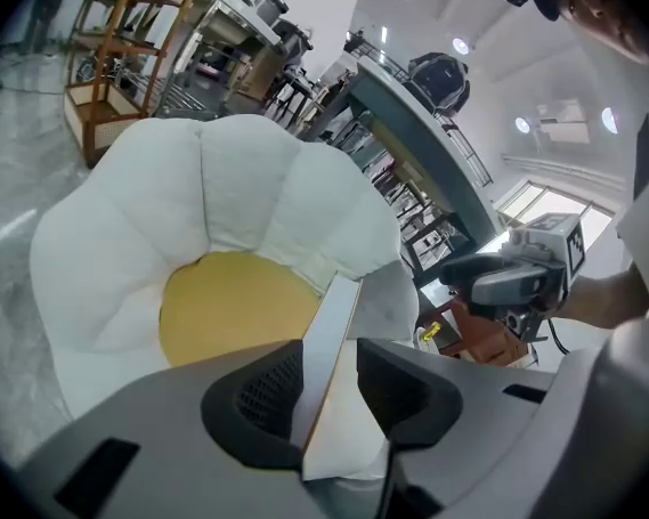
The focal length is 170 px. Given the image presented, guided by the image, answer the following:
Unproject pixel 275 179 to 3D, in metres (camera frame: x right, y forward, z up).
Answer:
(-0.119, 0.384, 0.191)

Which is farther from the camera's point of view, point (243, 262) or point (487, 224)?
point (487, 224)

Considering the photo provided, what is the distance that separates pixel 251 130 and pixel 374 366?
464mm

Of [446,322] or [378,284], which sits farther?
[446,322]

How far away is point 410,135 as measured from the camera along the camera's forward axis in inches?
15.25

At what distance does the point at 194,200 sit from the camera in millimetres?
270

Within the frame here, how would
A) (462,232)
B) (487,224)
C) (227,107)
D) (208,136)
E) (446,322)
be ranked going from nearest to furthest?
(208,136)
(487,224)
(462,232)
(227,107)
(446,322)

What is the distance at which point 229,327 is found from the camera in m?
0.261

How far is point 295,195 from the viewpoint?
42.1cm

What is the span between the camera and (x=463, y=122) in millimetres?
3626

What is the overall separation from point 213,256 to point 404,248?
2.641 feet

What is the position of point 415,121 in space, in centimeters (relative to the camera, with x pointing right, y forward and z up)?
(25.0, 36.1, 38.1)

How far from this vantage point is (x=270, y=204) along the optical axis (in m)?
0.402

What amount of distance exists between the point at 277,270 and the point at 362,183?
35.6cm

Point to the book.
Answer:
[333,322]

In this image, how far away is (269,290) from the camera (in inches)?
15.05

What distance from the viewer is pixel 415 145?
1.307 ft

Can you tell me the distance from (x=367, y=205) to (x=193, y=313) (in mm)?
497
